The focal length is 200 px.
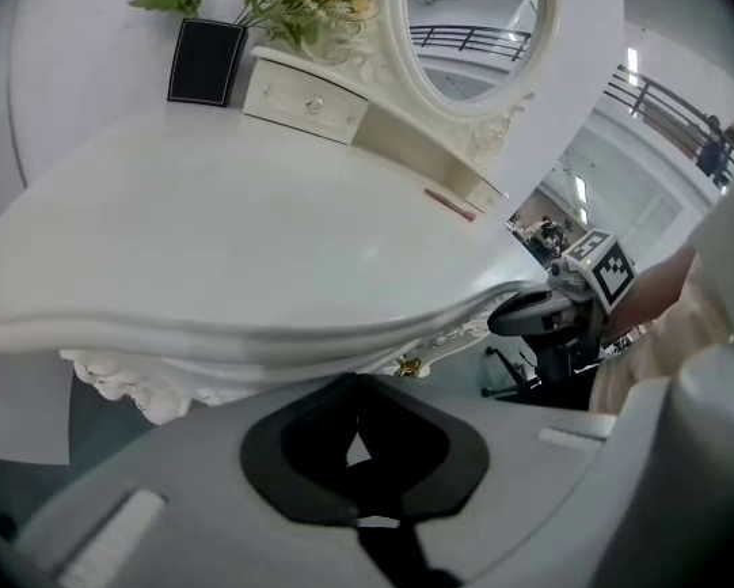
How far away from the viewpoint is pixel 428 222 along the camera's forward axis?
21.8 cm

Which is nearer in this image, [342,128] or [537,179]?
[342,128]

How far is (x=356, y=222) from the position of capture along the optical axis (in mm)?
142

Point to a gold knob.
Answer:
(407, 367)

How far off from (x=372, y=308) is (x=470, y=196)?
1.951ft

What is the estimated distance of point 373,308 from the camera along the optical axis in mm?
96

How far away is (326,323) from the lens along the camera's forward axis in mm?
79

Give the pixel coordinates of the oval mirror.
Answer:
[471, 14]

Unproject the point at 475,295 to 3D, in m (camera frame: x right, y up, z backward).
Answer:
(0.090, -0.002, -0.160)

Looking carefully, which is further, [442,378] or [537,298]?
[442,378]

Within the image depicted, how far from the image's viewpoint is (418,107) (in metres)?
0.354

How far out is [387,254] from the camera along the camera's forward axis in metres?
0.135

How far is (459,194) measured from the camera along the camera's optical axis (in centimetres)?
53.6

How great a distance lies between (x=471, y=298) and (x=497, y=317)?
113mm

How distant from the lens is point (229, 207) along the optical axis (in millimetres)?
92

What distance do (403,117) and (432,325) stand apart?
350mm

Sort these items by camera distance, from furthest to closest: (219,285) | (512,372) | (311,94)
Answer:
(512,372)
(311,94)
(219,285)

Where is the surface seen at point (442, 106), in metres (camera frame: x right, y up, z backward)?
(0.190, 0.444, -0.362)

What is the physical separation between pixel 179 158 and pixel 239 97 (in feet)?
0.645
